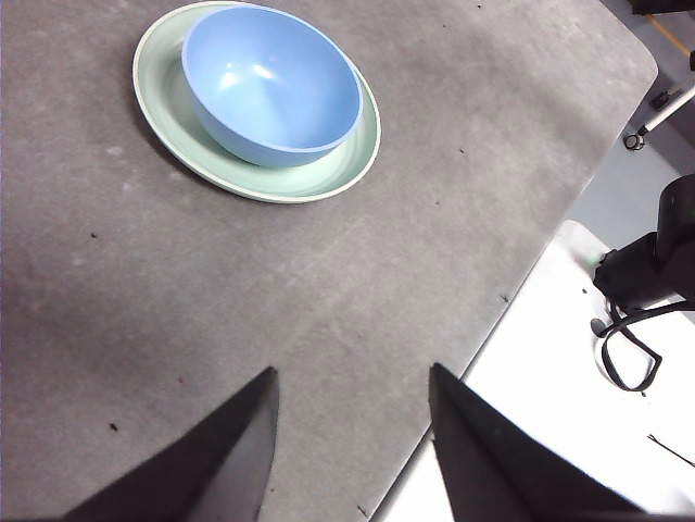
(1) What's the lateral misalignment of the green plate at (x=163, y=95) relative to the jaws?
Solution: 14.7 cm to the left
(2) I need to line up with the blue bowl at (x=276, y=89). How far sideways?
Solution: 6.9 cm to the left
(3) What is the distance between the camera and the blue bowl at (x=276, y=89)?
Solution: about 42.2 cm
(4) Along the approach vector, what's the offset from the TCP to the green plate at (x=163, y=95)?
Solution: about 29.1 cm
